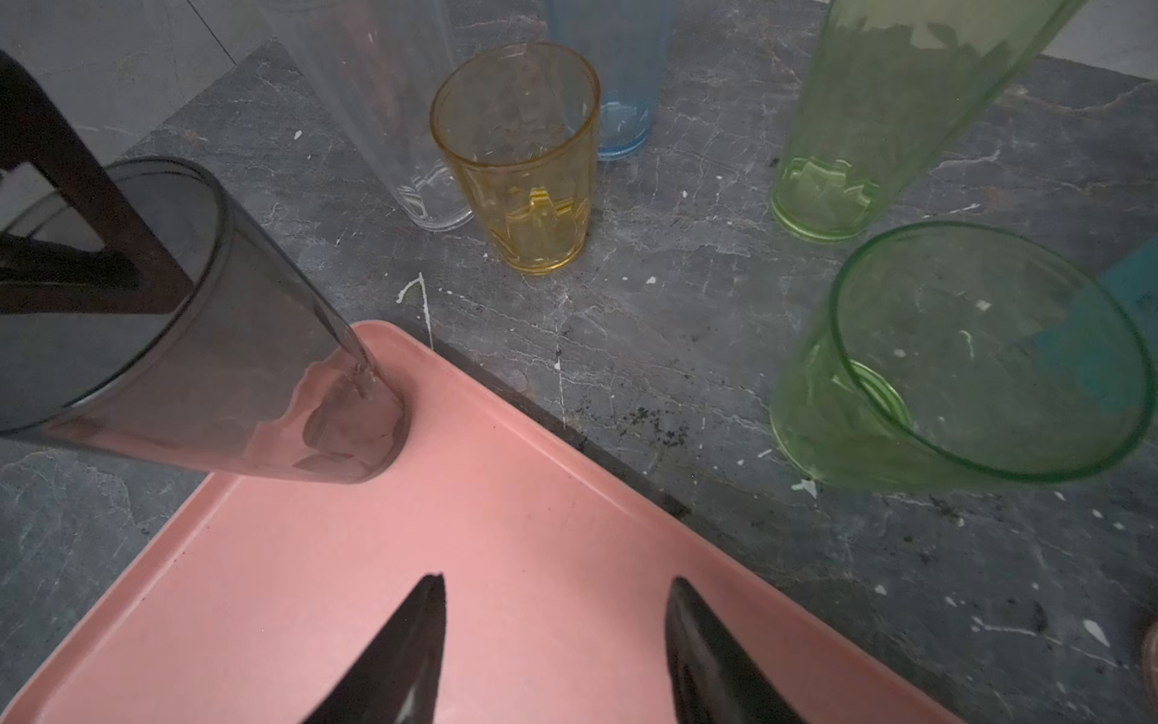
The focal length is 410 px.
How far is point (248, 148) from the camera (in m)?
0.357
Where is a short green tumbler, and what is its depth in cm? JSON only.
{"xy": [1035, 390], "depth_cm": 14.1}
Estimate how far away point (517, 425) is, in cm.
22.0
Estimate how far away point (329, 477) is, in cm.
18.9
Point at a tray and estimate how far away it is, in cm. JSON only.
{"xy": [235, 622], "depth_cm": 20.3}
